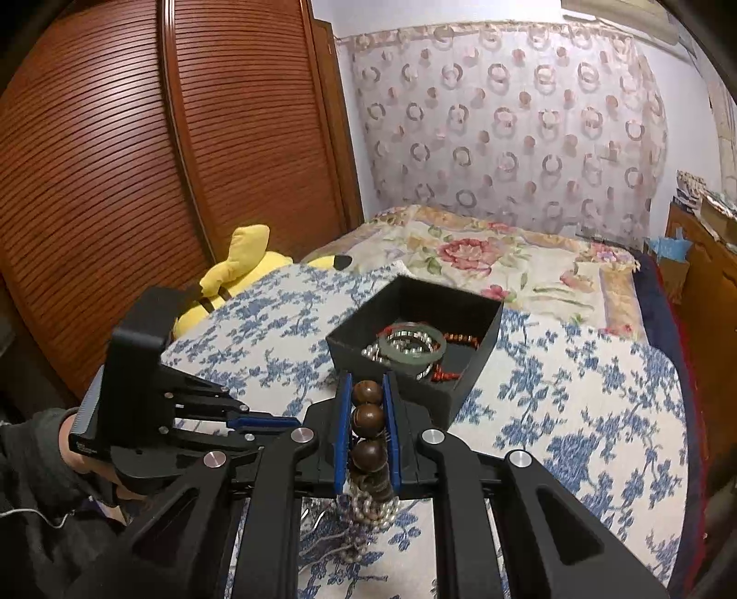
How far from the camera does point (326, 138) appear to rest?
114.7 cm

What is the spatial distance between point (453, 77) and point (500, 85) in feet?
1.064

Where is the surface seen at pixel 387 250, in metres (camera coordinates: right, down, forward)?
(0.082, -0.243, 1.120)

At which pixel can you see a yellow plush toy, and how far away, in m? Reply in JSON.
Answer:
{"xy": [240, 281], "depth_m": 0.695}

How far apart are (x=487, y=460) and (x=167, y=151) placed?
40.33 inches

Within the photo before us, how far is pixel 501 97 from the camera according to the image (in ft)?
4.281

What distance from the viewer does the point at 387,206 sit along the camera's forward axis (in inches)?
90.47

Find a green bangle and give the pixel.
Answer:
(412,347)

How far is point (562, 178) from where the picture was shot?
1.397 metres

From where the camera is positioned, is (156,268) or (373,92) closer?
(156,268)

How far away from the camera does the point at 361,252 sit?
1.094 meters

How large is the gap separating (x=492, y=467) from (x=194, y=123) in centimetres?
103.7

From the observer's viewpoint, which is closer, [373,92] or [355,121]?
[373,92]

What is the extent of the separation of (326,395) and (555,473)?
0.743 feet

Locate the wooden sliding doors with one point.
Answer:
(138,152)

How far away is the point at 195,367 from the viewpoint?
0.334 metres

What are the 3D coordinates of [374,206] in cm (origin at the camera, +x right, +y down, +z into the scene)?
(6.6, -90.7, 235.3)

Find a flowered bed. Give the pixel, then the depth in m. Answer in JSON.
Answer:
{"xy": [507, 263], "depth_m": 0.965}

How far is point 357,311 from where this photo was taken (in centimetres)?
28.5

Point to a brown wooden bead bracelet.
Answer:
(367, 419)

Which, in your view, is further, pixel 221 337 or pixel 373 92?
pixel 373 92

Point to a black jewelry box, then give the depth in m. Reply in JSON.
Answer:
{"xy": [479, 360], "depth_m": 0.235}

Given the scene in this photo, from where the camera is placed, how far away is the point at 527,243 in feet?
3.502
